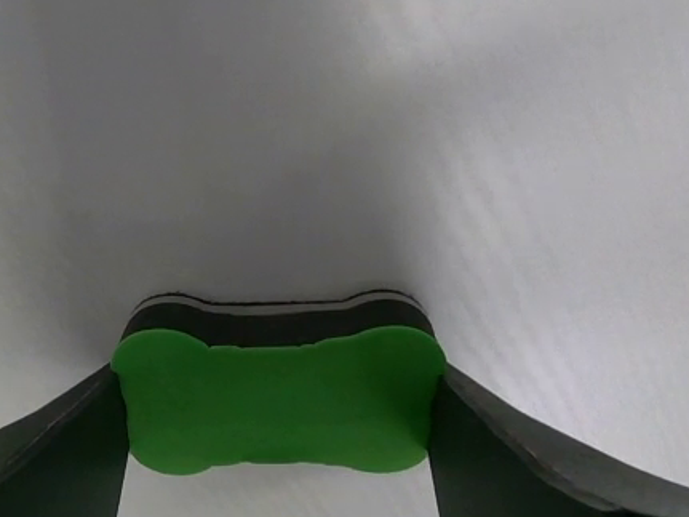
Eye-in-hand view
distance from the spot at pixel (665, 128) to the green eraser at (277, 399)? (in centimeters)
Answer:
The distance is about 9.9 centimeters.
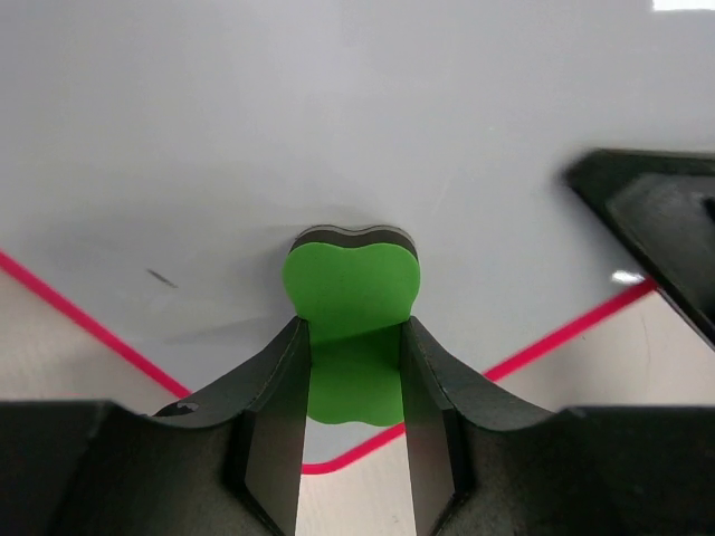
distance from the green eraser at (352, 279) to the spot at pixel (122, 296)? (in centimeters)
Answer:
The distance is about 9.3 centimeters.
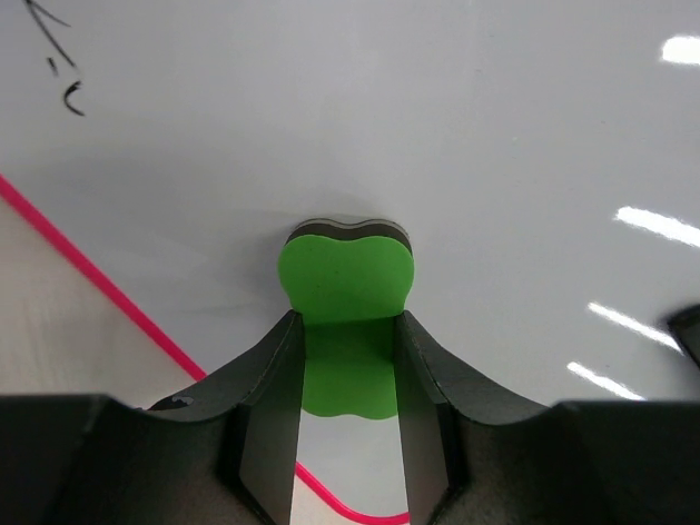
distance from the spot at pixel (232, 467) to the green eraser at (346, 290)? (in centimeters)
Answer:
The distance is about 8.1 centimeters.
